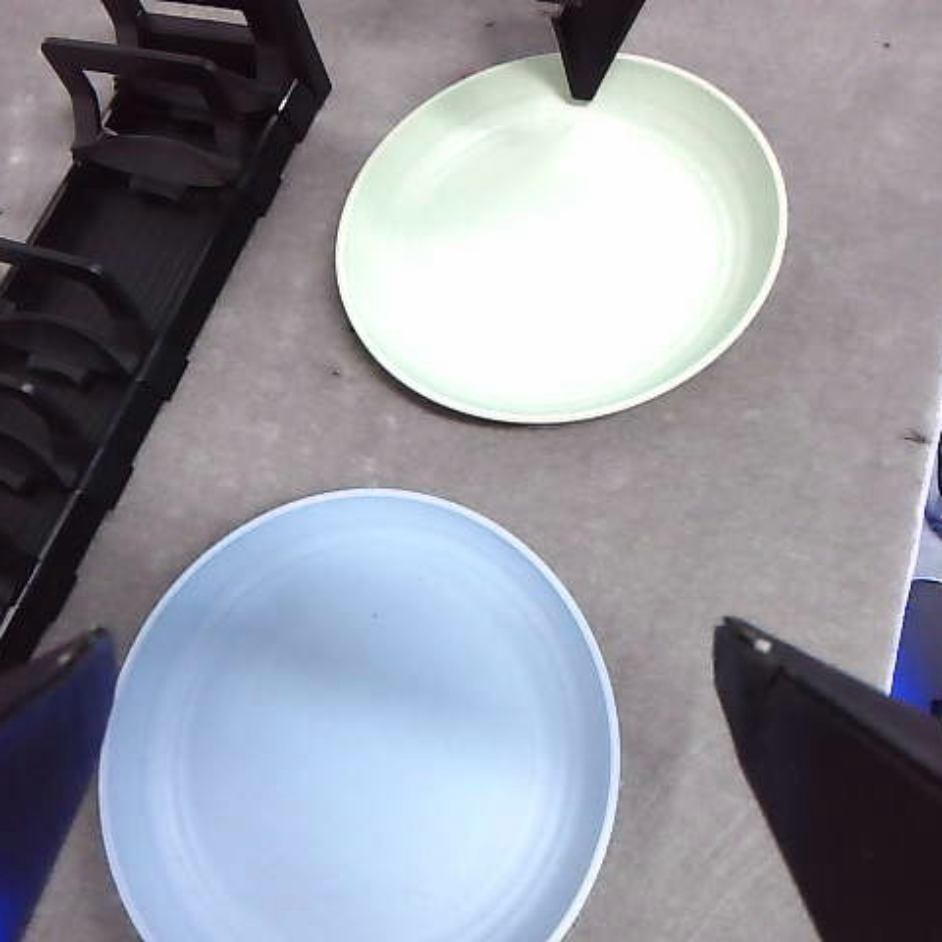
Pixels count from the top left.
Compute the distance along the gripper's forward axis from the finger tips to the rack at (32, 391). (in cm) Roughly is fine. approx. 24 centimeters
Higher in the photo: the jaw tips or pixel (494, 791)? the jaw tips
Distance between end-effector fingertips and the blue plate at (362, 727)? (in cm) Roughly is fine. approx. 24 centimeters
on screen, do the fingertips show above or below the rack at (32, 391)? below
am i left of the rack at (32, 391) no
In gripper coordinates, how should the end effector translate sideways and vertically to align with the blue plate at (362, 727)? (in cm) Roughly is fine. left 2 centimeters, down 15 centimeters
